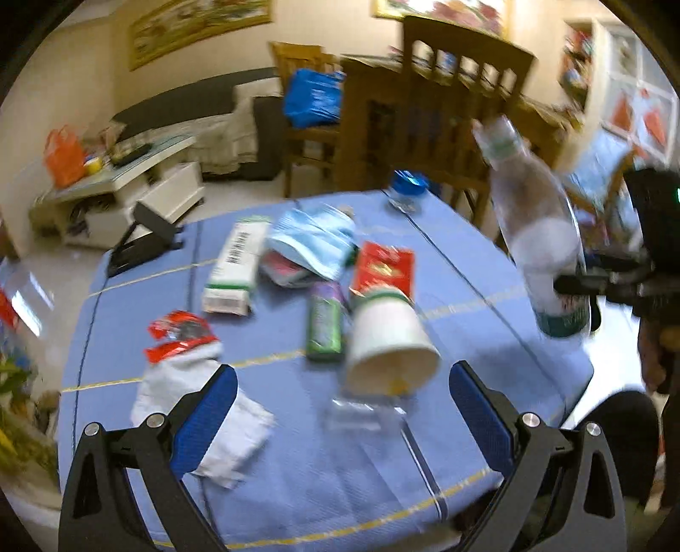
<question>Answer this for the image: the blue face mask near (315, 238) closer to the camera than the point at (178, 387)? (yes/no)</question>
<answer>No.</answer>
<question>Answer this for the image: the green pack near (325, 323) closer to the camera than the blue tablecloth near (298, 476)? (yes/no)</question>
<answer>No.</answer>
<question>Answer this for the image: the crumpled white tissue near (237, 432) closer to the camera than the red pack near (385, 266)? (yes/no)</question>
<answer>Yes.</answer>
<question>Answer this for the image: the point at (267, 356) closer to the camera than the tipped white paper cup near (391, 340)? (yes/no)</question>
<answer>No.</answer>
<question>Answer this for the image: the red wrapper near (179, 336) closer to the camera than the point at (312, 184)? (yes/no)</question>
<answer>Yes.</answer>
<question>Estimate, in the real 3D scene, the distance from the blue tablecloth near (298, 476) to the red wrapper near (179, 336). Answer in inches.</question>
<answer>5.6</answer>
